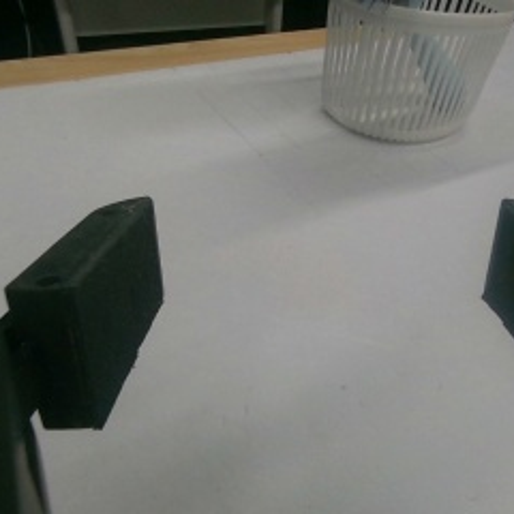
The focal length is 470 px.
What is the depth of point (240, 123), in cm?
34.6
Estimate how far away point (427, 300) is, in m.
0.239
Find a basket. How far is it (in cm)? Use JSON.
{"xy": [410, 56], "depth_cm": 30.3}
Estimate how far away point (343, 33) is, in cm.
31.5
